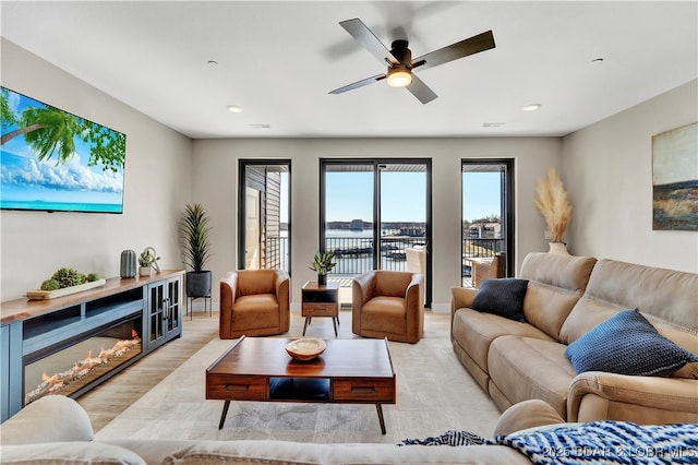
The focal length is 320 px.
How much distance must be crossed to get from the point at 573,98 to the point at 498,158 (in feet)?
5.11

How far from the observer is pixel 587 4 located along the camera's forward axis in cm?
188

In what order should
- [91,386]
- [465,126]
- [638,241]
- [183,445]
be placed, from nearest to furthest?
[183,445]
[91,386]
[638,241]
[465,126]

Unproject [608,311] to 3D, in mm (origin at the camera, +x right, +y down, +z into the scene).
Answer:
(1686, 515, 2072)

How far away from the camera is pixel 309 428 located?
202 cm

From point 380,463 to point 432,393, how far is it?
2.13 meters

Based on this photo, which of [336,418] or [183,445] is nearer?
[183,445]

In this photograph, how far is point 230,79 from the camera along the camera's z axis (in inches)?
112

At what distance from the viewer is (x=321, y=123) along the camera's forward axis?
4102mm

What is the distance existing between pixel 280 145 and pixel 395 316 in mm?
3030

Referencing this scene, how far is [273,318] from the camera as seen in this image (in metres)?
3.64

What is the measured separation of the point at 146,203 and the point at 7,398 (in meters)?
2.43

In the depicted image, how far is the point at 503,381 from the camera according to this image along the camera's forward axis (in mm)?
2037

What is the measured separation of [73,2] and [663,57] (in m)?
4.09

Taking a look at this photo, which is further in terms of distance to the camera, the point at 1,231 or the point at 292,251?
the point at 292,251

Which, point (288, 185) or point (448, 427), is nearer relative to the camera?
point (448, 427)

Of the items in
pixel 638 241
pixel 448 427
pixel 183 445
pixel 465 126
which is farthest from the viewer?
pixel 465 126

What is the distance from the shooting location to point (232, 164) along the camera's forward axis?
484cm

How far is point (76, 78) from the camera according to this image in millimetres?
2840

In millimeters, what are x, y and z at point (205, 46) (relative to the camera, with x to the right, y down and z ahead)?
(-1042, -1350, 2312)

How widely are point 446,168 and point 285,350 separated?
11.9 feet

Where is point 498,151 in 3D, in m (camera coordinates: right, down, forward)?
(2.24, -1.21, 4.75)

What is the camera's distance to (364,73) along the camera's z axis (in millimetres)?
2746
